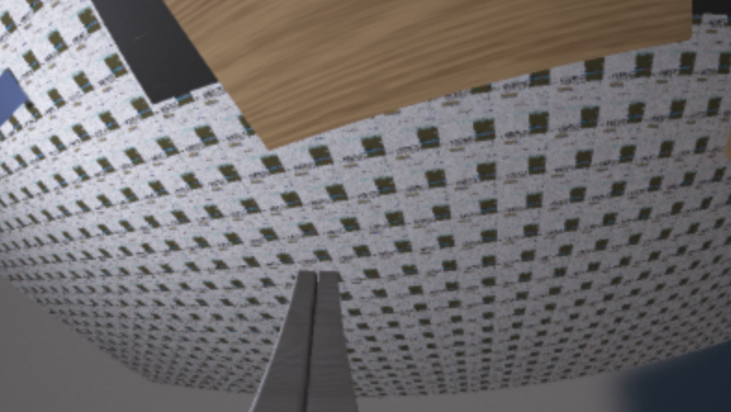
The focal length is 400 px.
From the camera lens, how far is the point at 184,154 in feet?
5.426

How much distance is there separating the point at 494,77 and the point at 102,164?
198.3 cm

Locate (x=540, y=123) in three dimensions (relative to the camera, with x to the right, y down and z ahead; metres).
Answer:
(0.693, -0.326, 1.438)

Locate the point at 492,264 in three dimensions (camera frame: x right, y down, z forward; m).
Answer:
(0.716, 0.326, 2.136)

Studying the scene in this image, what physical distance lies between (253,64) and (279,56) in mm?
31

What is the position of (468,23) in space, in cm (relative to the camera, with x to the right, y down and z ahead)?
(10.1, -17.8, 35.0)

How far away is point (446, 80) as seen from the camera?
0.399 metres

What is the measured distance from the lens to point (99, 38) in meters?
1.208

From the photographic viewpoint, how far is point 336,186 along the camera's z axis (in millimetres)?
1758

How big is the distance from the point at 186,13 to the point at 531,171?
1.567 metres

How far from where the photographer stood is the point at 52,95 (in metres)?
1.391

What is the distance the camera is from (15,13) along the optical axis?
1.066 meters

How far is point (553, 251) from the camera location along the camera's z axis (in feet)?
6.650

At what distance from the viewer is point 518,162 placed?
1592 mm

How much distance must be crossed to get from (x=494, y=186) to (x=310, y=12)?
4.902ft

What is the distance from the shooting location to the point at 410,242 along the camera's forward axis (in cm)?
202.2
